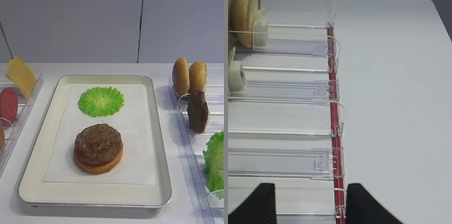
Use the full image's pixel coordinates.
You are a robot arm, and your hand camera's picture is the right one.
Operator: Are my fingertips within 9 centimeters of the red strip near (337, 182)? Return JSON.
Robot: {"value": false}
